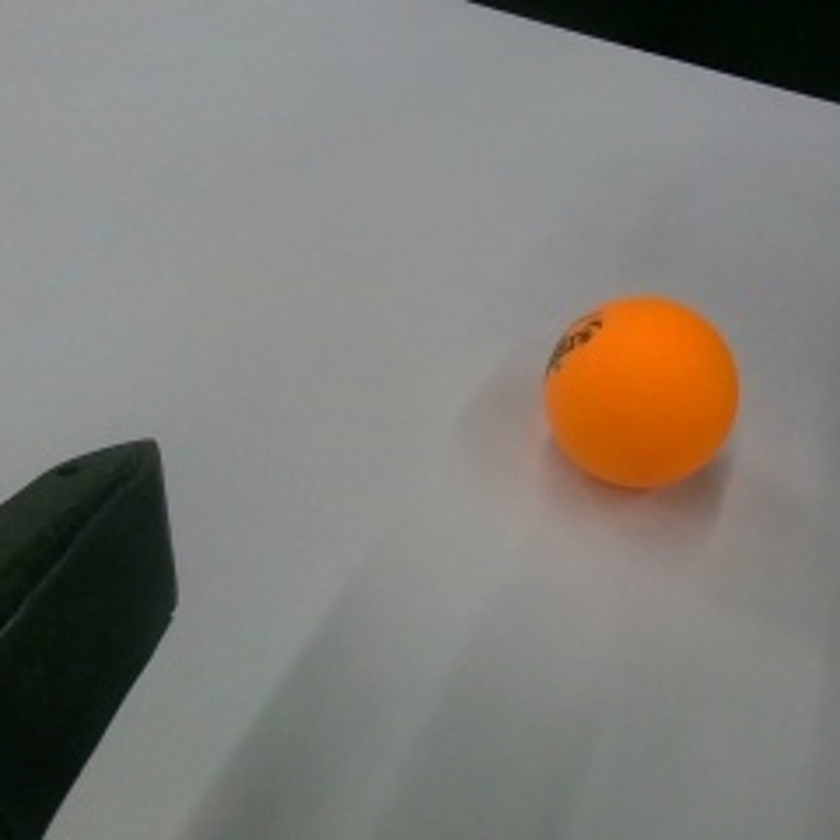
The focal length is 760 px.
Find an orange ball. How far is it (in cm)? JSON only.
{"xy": [642, 372], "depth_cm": 14.5}
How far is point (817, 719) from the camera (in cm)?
13.8
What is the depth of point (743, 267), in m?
0.240
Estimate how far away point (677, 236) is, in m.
0.249
